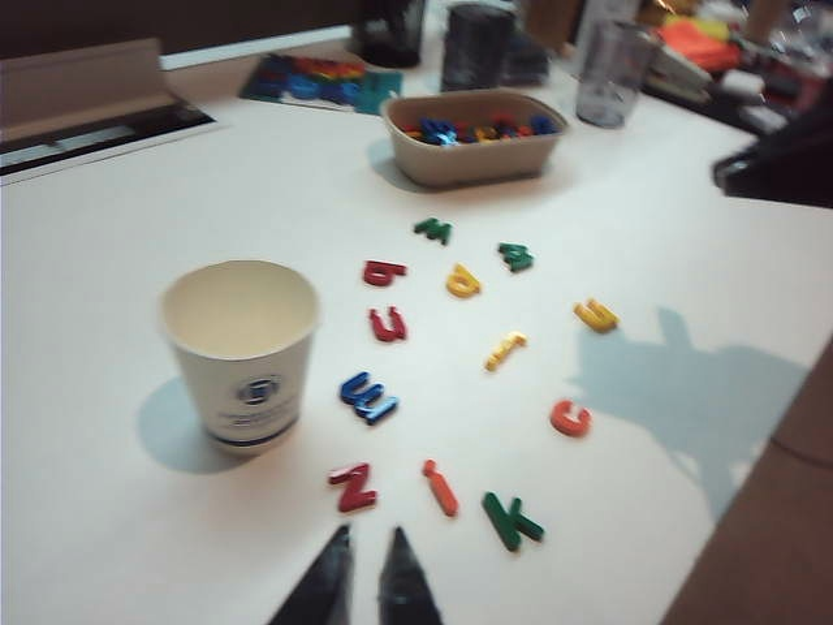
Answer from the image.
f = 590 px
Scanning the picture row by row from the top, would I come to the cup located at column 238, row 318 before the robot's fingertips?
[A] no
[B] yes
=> [B]
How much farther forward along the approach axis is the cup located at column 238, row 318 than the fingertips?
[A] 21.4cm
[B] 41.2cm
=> [A]
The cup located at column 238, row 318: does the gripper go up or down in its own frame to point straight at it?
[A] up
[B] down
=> [B]
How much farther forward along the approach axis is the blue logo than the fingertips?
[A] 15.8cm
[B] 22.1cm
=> [A]
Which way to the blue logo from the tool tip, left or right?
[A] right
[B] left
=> [B]
